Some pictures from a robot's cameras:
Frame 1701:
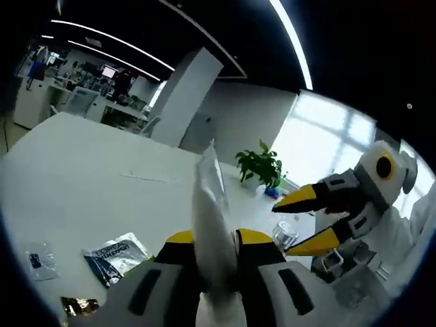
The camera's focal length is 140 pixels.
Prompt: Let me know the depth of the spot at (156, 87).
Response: 4.4 m.

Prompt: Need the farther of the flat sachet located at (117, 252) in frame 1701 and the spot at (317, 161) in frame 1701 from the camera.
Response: The spot at (317, 161) in frame 1701.

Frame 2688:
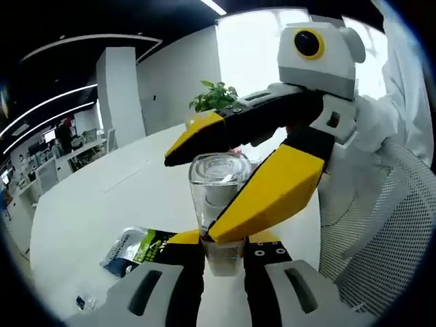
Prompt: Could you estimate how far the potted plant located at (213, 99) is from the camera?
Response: 0.9 m.

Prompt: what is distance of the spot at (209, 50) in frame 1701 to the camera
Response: 2.6 m.

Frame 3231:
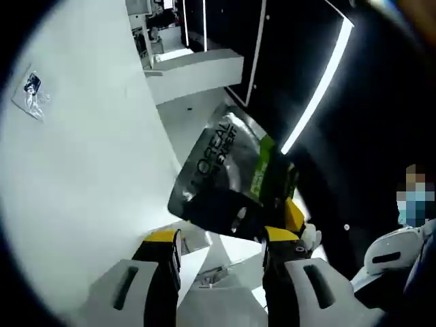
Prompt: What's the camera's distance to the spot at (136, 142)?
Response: 0.4 m.

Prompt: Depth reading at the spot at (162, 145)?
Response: 0.9 m.

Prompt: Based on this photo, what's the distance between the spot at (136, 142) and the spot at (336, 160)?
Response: 2.6 m.

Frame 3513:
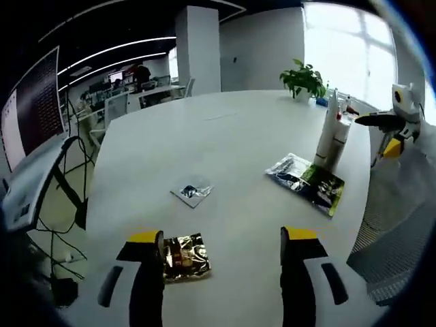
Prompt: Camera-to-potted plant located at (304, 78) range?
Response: 0.8 m.

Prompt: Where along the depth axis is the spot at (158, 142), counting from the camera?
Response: 0.4 m.

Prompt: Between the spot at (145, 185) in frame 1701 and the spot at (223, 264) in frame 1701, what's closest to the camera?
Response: The spot at (223, 264) in frame 1701.

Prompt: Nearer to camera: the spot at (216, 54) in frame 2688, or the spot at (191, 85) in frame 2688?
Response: The spot at (216, 54) in frame 2688.

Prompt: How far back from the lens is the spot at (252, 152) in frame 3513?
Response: 0.3 m.

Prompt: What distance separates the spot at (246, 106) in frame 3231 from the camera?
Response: 3.6 m.

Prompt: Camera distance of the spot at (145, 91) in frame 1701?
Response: 4.2 m.

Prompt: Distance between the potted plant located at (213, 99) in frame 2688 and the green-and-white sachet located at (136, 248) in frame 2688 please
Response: 0.9 m.

